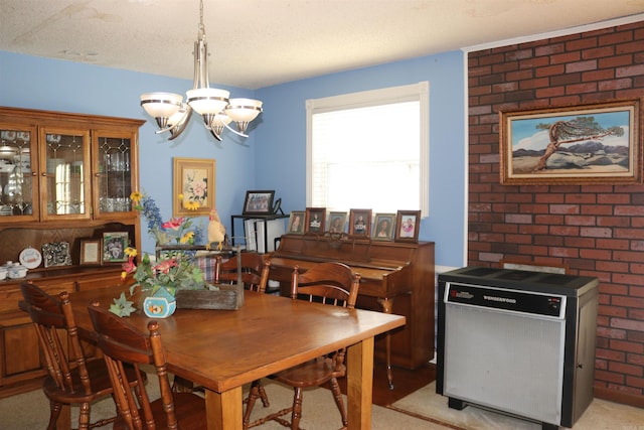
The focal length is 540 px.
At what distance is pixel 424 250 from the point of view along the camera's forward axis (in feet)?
13.1

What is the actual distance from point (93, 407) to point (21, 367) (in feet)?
2.04

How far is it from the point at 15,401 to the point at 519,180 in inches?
143

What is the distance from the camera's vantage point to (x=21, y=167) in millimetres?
3709

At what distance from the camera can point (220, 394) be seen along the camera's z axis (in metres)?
1.74

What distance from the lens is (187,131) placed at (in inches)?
193

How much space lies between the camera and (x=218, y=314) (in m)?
2.49

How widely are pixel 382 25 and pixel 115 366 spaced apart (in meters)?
2.49

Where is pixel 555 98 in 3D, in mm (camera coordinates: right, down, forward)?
(1542, -770, 3547)

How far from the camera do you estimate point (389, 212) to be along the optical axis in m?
4.29

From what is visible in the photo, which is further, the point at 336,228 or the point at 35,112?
the point at 336,228

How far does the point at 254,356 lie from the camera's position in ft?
6.14

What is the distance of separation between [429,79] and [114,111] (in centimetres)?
254

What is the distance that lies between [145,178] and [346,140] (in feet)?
5.80

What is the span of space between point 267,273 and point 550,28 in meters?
2.37

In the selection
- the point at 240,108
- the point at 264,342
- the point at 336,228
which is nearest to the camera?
the point at 264,342

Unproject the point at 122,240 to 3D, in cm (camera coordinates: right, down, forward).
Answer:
(-159, 20, 428)

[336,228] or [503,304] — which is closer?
[503,304]

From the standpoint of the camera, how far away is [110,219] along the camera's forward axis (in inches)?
161

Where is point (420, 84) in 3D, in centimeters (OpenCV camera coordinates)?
(76, -101, 415)

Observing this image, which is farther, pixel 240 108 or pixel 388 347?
pixel 388 347

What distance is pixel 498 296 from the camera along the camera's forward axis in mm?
3098

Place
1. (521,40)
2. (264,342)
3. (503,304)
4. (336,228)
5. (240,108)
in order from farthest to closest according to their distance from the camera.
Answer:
(336,228) > (521,40) > (503,304) > (240,108) > (264,342)
